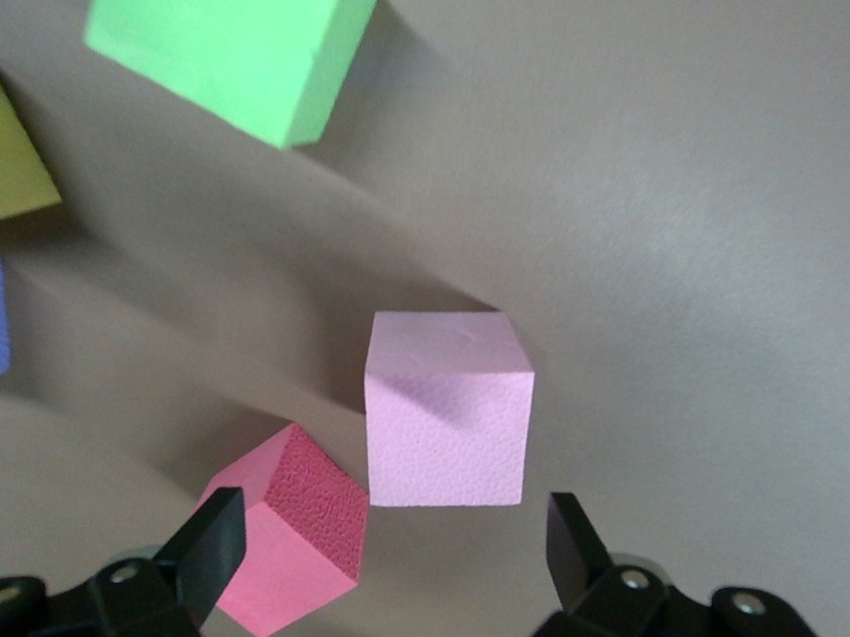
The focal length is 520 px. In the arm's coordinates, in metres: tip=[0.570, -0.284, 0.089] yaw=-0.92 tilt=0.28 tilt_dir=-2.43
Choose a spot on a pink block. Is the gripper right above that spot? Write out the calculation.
Pink block: at (450, 410)
Going straight down, the gripper lands at: (399, 459)
Offset right in the image: about 0.019 m
Offset up in the image: about 0.020 m
Image right, in the arm's axes = (cos(yaw), sin(yaw)) = (cos(-0.92), sin(-0.92)) = (0.606, -0.796)
Image up, in the arm's axes = (-sin(yaw), cos(yaw)) = (0.796, 0.606)
Move = offset right * image right + offset up * image up = 0.019 * (0.606, -0.796) + 0.020 * (0.796, 0.606) = (0.027, -0.003) m
New position = tip + move = (0.570, -0.284) + (0.027, -0.003) = (0.597, -0.287) m
Distance to move = sqrt(0.027^2 + (-0.003)^2) = 0.027 m
Lined up (within 0.02 m)? 0.027 >= 0.02, so no
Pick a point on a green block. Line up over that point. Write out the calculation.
Green block: at (227, 60)
Going straight down, the gripper lands at: (399, 459)
Offset right in the image: about -0.043 m
Offset up in the image: about 0.136 m
Image right, in the arm's axes = (cos(yaw), sin(yaw)) = (cos(-0.92), sin(-0.92)) = (0.606, -0.796)
Image up, in the arm's axes = (-sin(yaw), cos(yaw)) = (0.796, 0.606)
Move = offset right * image right + offset up * image up = -0.043 * (0.606, -0.796) + 0.136 * (0.796, 0.606) = (0.082, 0.117) m
New position = tip + move = (0.570, -0.284) + (0.082, 0.117) = (0.652, -0.167) m
Distance to move = sqrt(0.082^2 + 0.117^2) = 0.143 m
Already lined up (within 0.02 m)? 0.143 >= 0.02, so no
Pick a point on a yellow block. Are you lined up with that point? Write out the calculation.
Yellow block: at (20, 167)
Going straight down, the gripper lands at: (399, 459)
Offset right in the image: about -0.147 m
Offset up in the image: about 0.106 m
Image right, in the arm's axes = (cos(yaw), sin(yaw)) = (cos(-0.92), sin(-0.92)) = (0.606, -0.796)
Image up, in the arm's axes = (-sin(yaw), cos(yaw)) = (0.796, 0.606)
Move = offset right * image right + offset up * image up = -0.147 * (0.606, -0.796) + 0.106 * (0.796, 0.606) = (-0.005, 0.181) m
New position = tip + move = (0.570, -0.284) + (-0.005, 0.181) = (0.565, -0.103) m
Distance to move = sqrt((-0.005)^2 + 0.181^2) = 0.181 m
Lined up (within 0.02 m)? 0.181 >= 0.02, so no
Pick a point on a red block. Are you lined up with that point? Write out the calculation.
Red block: at (286, 544)
Going straight down, the gripper lands at: (399, 459)
Offset right in the image: about -0.051 m
Offset up in the image: about -0.047 m
Image right, in the arm's axes = (cos(yaw), sin(yaw)) = (cos(-0.92), sin(-0.92)) = (0.606, -0.796)
Image up, in the arm's axes = (-sin(yaw), cos(yaw)) = (0.796, 0.606)
Move = offset right * image right + offset up * image up = -0.051 * (0.606, -0.796) + (-0.047) * (0.796, 0.606) = (-0.068, 0.012) m
New position = tip + move = (0.570, -0.284) + (-0.068, 0.012) = (0.502, -0.272) m
Distance to move = sqrt((-0.068)^2 + 0.012^2) = 0.069 m
Lined up (within 0.02 m)? 0.069 >= 0.02, so no
